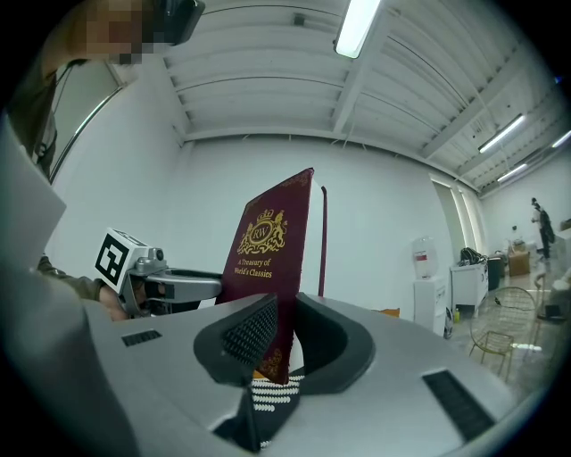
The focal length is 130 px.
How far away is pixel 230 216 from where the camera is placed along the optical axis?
119.2 cm

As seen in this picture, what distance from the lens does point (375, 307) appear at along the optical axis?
108.5 centimetres

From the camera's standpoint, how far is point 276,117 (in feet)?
4.338

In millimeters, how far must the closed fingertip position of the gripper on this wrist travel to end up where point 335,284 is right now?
1199

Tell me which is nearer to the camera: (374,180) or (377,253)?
(377,253)

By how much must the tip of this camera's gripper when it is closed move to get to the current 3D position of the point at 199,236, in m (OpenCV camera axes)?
(-0.799, 0.041, 1.009)

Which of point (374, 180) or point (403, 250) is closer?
point (403, 250)

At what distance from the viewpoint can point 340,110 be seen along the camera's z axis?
3.735 feet

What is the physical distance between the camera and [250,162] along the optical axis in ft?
4.483

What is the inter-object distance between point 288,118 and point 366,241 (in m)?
1.639

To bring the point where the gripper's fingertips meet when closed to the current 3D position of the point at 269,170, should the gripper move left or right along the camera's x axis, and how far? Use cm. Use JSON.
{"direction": "left", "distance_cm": 17.2}

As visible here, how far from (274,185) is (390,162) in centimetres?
182.0

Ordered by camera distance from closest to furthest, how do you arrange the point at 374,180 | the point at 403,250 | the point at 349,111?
the point at 349,111, the point at 403,250, the point at 374,180

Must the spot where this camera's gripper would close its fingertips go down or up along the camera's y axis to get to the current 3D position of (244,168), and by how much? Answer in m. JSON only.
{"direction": "up", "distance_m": 0.677}

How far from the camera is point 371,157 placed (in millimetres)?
1611

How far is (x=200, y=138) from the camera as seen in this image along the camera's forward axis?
50.81 inches

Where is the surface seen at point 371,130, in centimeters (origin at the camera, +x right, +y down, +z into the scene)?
(118.5, -134.5, 146.9)

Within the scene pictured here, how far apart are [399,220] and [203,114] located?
8.727 ft

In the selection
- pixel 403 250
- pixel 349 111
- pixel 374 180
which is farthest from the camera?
pixel 374 180

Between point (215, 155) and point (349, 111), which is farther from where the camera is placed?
point (215, 155)

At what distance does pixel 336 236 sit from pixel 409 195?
144.8 cm

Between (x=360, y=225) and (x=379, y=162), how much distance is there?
44.25 inches

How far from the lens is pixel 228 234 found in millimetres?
1151

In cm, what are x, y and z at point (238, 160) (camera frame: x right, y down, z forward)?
(-53.3, -73.7, 136.0)

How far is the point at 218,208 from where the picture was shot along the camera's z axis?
1.199m

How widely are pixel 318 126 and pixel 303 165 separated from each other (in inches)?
21.71

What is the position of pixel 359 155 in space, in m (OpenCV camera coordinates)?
(0.981, -0.965, 1.583)
